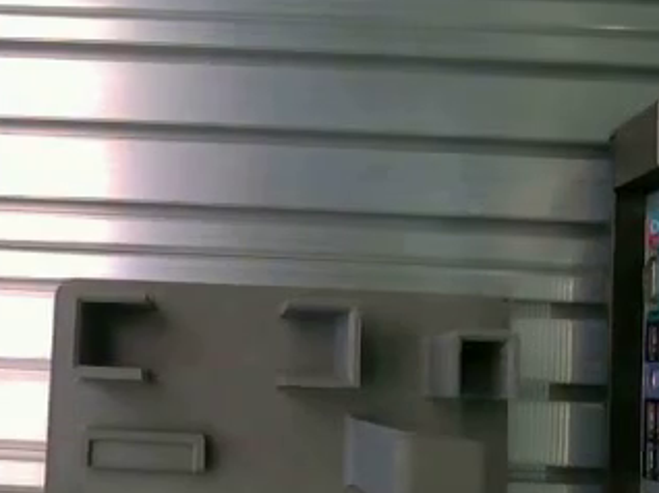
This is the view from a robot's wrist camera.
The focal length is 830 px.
the surface at (374, 218) depth (inches) = 16
spatial distance the surface at (374, 218) to the surface at (320, 23) (inches) = 4
range the surface at (438, 276) to the surface at (185, 187) (inches) = 5
the surface at (320, 23) observed depth (inches) = 17
the surface at (322, 42) depth (from camera) (inches) = 17
